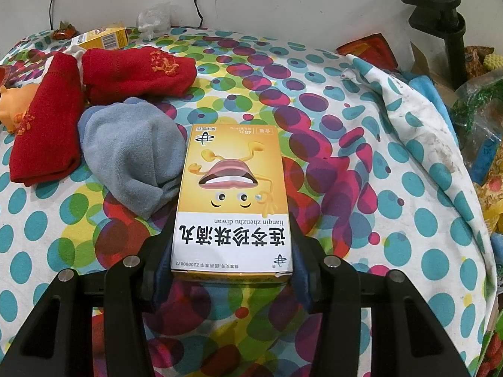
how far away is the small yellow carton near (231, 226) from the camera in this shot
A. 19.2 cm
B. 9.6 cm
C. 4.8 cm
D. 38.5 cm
B. 9.6 cm
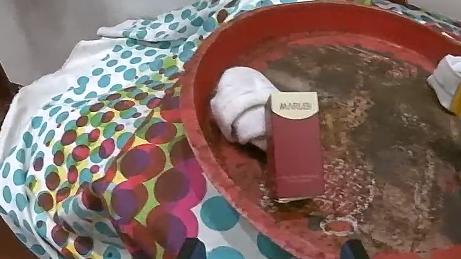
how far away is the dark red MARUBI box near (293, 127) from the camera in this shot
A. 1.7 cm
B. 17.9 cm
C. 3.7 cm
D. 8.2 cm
B. 17.9 cm
